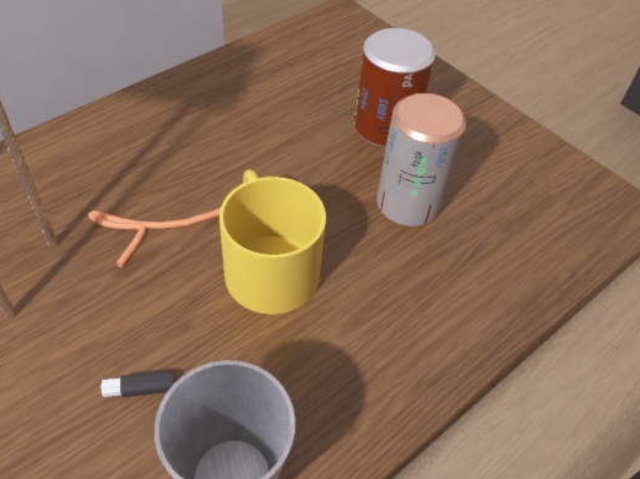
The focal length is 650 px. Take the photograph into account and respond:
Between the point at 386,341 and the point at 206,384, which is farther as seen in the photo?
the point at 386,341

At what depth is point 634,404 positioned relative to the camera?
4.702ft

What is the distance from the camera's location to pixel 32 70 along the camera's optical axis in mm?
1049

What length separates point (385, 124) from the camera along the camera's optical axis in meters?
0.700

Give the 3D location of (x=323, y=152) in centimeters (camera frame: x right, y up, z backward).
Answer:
(0.3, 9.6, -71.9)

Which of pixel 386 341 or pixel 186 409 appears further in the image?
pixel 386 341

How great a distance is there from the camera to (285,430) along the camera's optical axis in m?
0.435

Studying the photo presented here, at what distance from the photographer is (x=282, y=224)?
0.622 m

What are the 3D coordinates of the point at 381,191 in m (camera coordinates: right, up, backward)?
(0.061, 0.048, -0.649)

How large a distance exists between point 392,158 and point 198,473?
12.48 inches

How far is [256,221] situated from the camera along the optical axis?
613mm

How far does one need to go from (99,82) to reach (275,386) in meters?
0.893

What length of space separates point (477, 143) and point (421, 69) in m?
0.136

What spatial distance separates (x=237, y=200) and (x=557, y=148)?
0.389m

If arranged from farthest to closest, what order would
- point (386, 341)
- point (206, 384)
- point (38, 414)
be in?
1. point (386, 341)
2. point (38, 414)
3. point (206, 384)

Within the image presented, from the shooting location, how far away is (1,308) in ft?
1.811

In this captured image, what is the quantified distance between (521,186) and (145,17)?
0.753 meters

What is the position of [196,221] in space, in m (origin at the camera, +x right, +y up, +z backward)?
(-0.122, 0.018, -0.642)

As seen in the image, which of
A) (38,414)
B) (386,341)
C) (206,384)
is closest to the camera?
(206,384)

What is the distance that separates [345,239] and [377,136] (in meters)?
0.139

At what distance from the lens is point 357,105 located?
71.8cm

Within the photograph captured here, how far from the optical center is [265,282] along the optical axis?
54.8 centimetres
